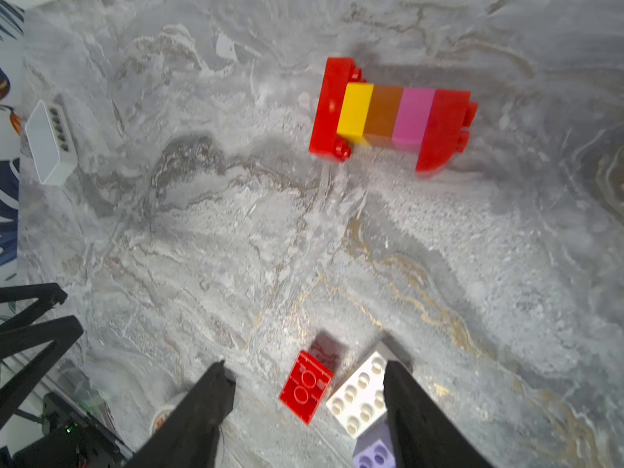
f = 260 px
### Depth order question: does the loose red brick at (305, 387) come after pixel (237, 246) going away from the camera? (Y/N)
N

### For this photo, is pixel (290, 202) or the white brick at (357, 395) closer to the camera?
The white brick at (357, 395)

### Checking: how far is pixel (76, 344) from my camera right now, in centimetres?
40.1 centimeters

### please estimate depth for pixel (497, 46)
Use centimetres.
17.4 centimeters

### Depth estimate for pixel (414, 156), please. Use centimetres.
19.7 centimeters

